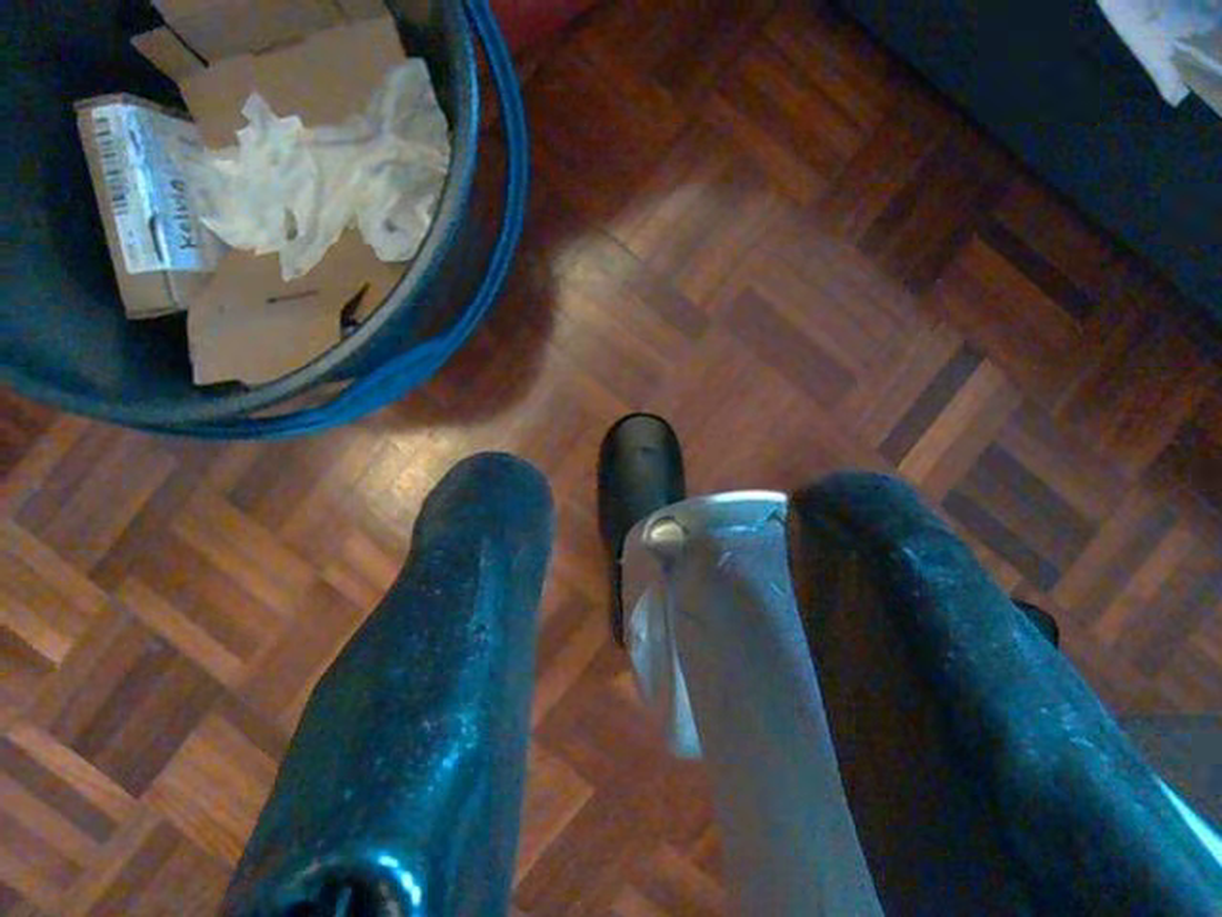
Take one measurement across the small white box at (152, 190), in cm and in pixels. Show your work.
True size ~ 12.7 cm
Edge pixels: (128, 94), (182, 309)
Apparent size = sqrt((182 - 128)**2 + (309 - 94)**2) = 222 px
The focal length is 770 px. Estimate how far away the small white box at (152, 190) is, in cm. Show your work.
Depth = focal length * true size / apparent size = 770 * 12.7 / 222 = 44.0 cm
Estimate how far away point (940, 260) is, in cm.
64.1
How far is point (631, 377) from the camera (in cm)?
64.3
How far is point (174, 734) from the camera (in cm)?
64.4
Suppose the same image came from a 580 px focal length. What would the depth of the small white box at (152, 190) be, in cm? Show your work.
Depth = focal length * true size / apparent size = 580 * 12.7 / 222 = 33.2 cm
